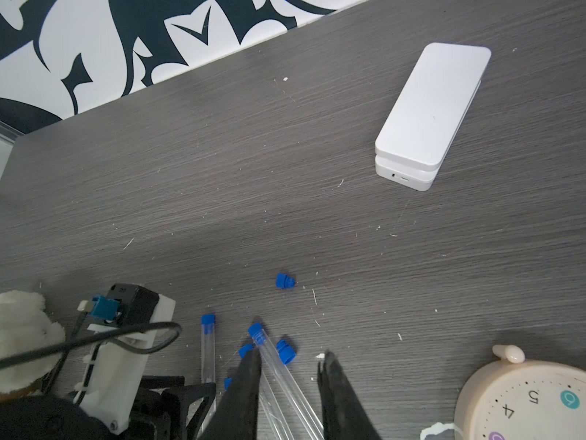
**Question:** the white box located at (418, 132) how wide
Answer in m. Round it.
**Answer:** 0.07 m

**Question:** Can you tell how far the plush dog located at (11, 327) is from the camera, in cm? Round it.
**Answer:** 29 cm

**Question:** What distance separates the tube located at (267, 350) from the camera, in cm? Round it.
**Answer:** 27 cm

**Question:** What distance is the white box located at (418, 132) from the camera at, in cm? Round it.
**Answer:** 25 cm

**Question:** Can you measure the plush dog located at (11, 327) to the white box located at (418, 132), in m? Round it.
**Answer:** 0.51 m

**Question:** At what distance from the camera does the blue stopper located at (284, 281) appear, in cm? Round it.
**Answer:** 29 cm

